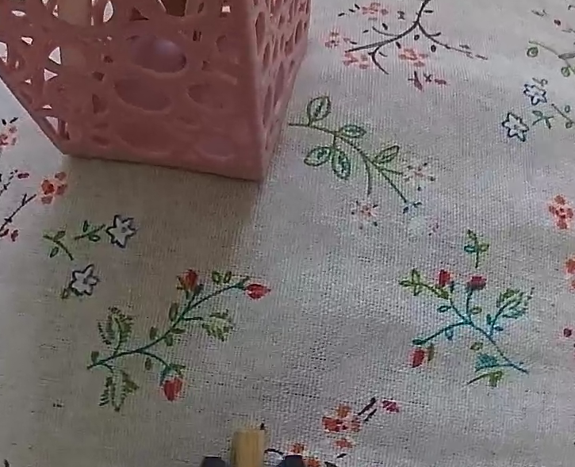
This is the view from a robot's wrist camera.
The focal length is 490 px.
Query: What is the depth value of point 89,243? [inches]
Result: Point 89,243 sits about 5.4 inches away.
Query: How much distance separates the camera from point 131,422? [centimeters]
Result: That's 12.1 centimeters.
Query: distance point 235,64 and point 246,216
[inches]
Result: Roughly 2.1 inches in a straight line.
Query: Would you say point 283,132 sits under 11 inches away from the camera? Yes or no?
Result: Yes.
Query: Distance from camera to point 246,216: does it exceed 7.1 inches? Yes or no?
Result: No.
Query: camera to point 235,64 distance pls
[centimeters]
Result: I'd estimate 9.4 centimeters.
